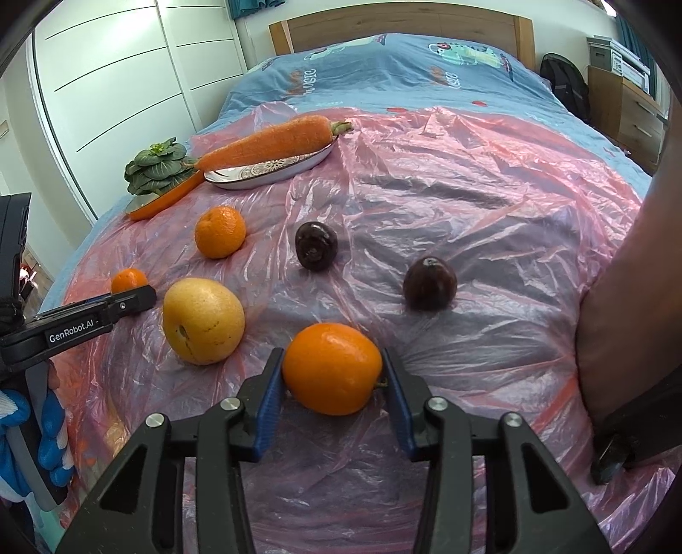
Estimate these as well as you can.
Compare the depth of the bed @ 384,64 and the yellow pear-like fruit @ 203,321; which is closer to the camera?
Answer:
The yellow pear-like fruit
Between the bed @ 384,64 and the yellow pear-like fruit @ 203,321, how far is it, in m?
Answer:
About 0.987 m
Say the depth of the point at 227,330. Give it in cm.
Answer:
About 12.6 cm
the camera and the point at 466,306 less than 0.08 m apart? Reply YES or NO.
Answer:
NO
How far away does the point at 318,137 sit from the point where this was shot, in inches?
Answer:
About 10.9 in
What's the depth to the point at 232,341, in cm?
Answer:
About 13.0 cm
